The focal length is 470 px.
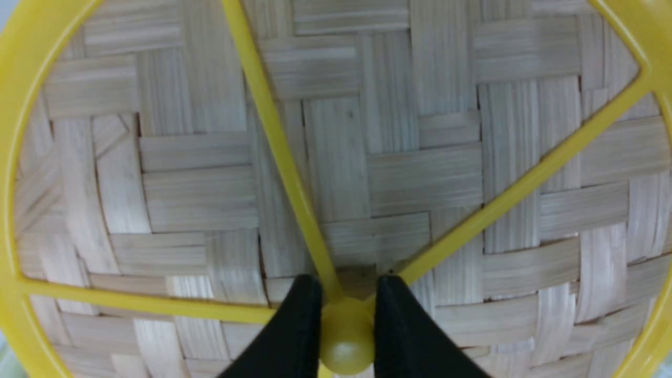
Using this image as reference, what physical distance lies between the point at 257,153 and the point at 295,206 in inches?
0.64

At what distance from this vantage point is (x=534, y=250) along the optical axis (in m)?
0.128

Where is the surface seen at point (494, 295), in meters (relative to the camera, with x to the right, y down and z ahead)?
(0.043, 0.028, 0.130)

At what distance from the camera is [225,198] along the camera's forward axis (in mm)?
120

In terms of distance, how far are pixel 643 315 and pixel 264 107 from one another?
12.1 centimetres

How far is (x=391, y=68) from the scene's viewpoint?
117 mm

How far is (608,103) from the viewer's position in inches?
4.80

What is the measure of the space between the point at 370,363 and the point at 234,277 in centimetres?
4.1

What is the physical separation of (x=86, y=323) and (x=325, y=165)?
0.082 meters

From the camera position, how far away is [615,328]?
0.136 meters

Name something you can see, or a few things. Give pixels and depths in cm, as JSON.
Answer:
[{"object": "lid", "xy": [336, 158], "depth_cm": 12.1}]

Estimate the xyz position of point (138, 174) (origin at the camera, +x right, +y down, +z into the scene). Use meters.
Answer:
(-0.050, -0.005, 0.119)

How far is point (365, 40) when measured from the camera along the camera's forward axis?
115 mm

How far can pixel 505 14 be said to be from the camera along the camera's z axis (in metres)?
0.118

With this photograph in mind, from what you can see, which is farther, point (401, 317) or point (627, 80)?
point (627, 80)

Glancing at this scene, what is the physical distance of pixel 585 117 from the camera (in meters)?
0.122

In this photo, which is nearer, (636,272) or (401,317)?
(401,317)

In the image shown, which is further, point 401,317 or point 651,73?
point 651,73
